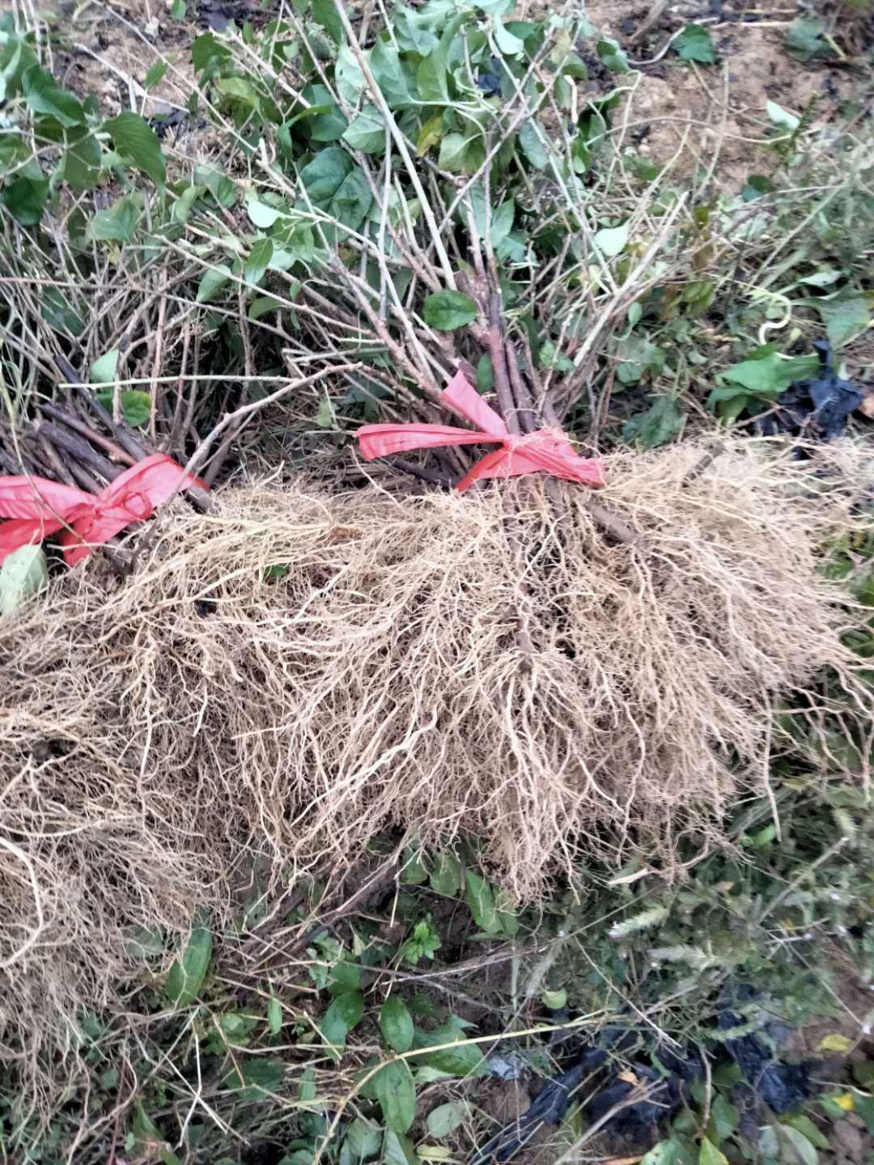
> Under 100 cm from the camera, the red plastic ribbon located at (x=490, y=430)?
Yes
